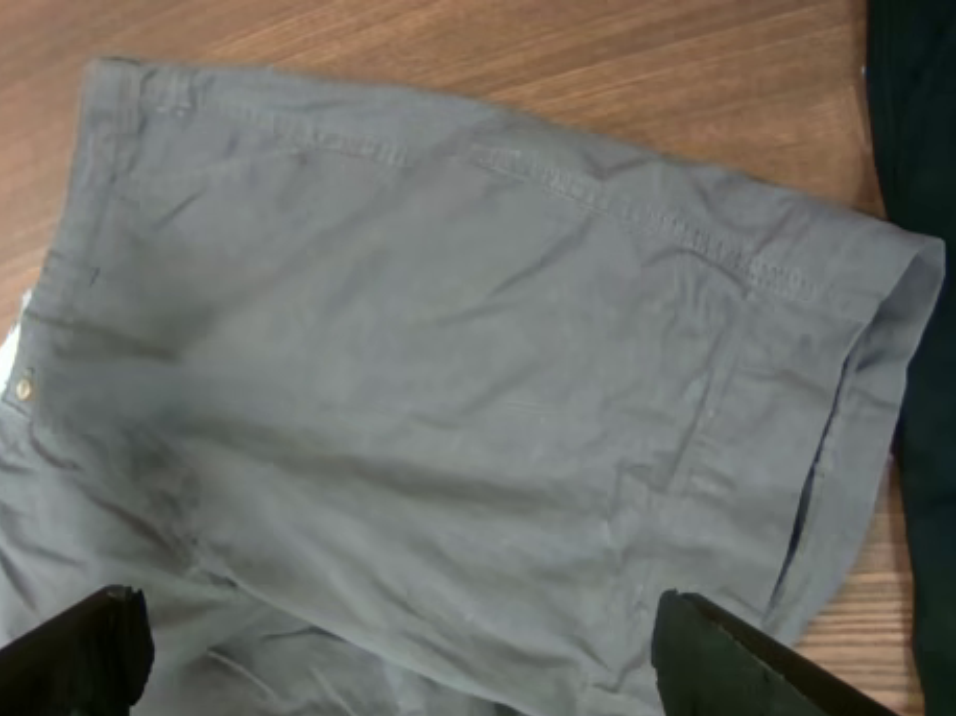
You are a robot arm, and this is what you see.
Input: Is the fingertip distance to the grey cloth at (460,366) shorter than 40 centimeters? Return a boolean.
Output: True
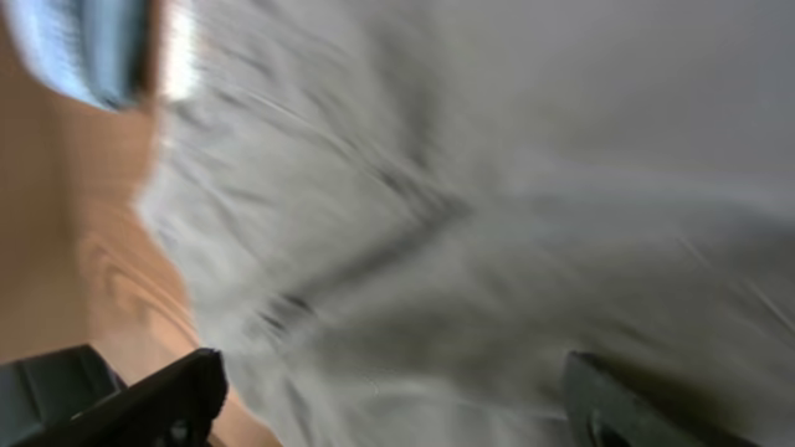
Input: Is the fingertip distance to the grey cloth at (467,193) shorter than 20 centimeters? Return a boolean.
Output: True
